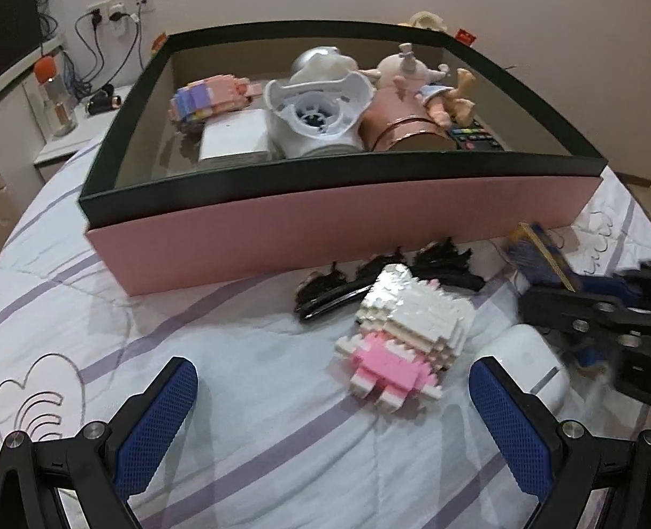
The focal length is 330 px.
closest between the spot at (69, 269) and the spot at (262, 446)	the spot at (262, 446)
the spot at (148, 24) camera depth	0.733 metres
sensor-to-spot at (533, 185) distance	0.141 metres
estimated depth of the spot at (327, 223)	0.130 metres
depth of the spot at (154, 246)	0.116 metres
